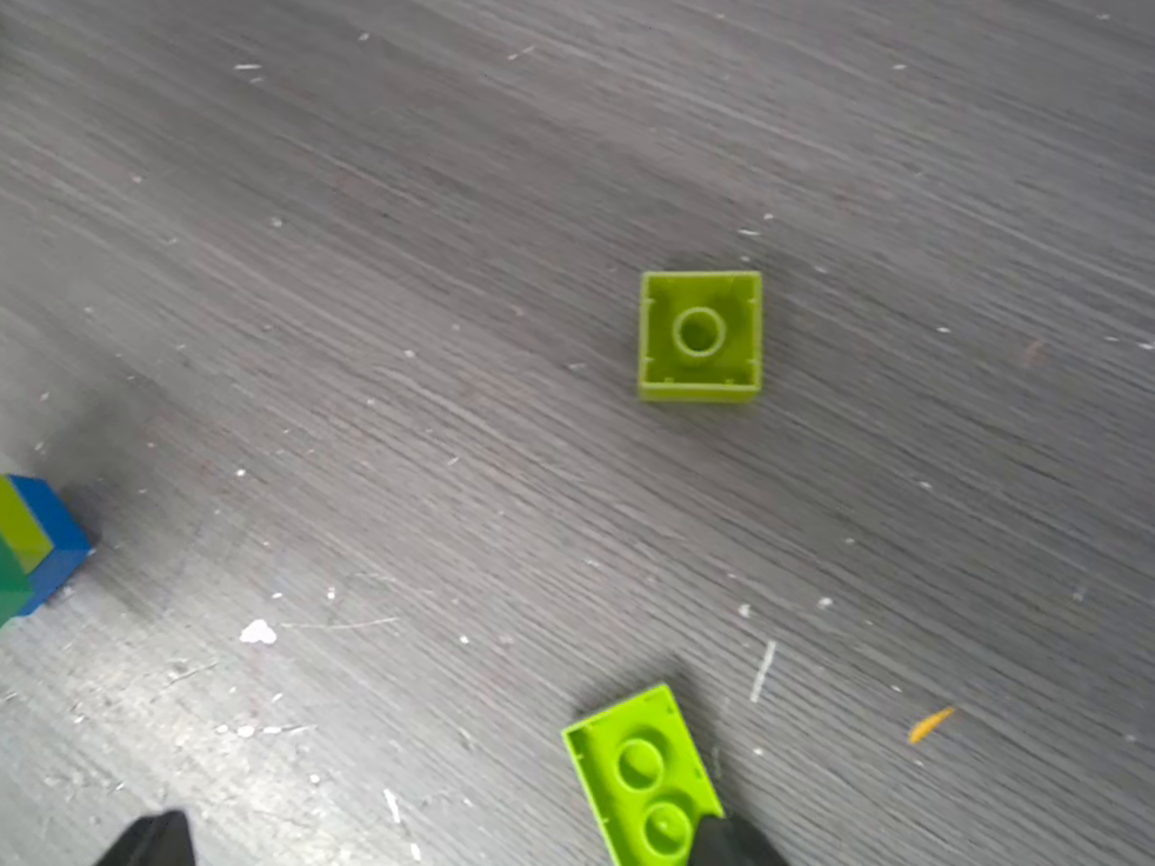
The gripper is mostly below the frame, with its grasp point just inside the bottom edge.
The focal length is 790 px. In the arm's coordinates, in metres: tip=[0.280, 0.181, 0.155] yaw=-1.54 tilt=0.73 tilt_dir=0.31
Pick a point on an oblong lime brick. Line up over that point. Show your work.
Oblong lime brick: at (639, 792)
Where the gripper would land: (582, 707)
Offset right in the picture ≈ 0.015 m
Offset up in the picture ≈ -0.018 m
Picture right, in the arm's axes = (cos(yaw), sin(yaw)) = (cos(-1.54), sin(-1.54)) = (0.031, -1.000)
Picture up, in the arm's axes = (-sin(yaw), cos(yaw)) = (1.000, 0.031)
Move = offset right × picture right + offset up × picture up = 0.015 × (0.031, -1.000) + (-0.018) × (1.000, 0.031) = (-0.018, -0.016) m
Goal = tip + move = (0.280, 0.181) + (-0.018, -0.016) = (0.262, 0.165) m
Length of the move = √((-0.018)² + (-0.016)²) = 0.024 m
Lined up already (within 0.02 m)? 0.024 ≥ 0.02, so no
